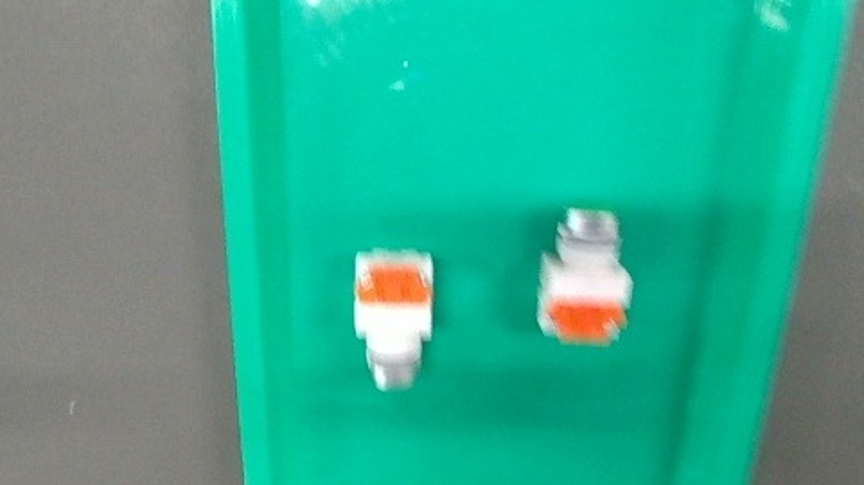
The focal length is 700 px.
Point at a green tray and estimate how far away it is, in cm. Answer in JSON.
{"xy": [284, 473], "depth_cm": 38.7}
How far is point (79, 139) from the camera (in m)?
0.34
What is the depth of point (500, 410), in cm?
38.0
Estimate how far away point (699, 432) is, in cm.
36.7
